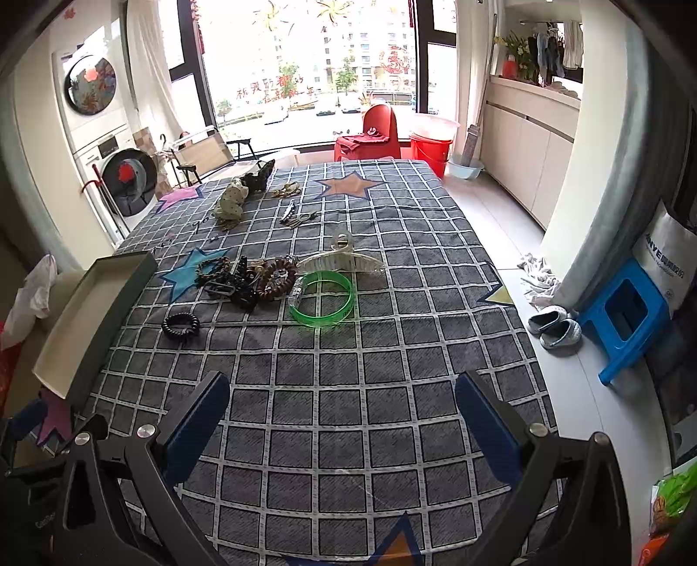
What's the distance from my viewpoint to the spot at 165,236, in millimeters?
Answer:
471 mm.
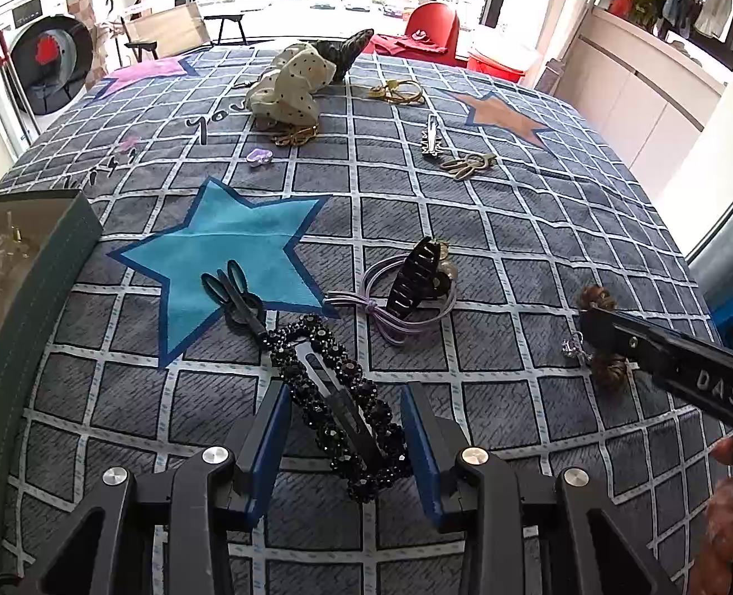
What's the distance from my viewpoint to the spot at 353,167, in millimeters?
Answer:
233 mm.
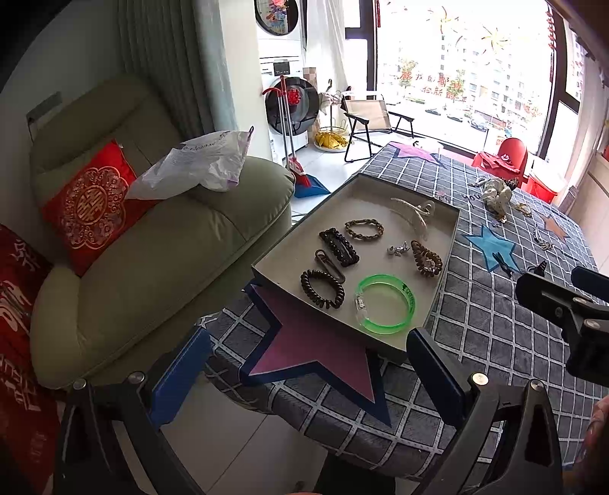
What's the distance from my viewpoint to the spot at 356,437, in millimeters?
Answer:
171 mm.
